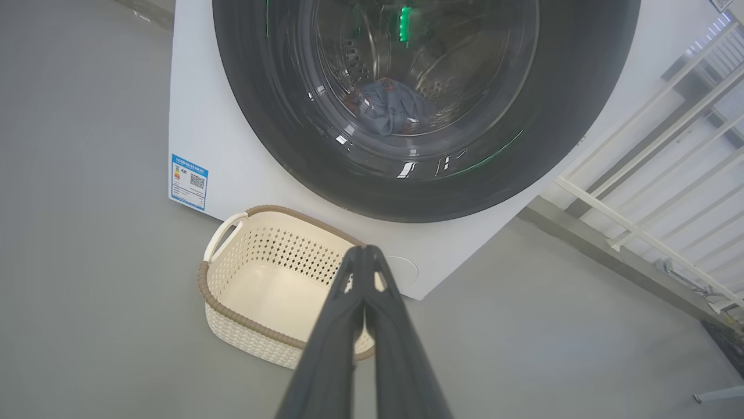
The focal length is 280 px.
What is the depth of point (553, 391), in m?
0.681
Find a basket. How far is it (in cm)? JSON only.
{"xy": [267, 275], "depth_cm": 57.1}
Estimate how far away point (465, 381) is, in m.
0.588
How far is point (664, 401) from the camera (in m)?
0.850
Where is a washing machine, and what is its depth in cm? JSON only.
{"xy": [388, 115], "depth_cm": 51.0}
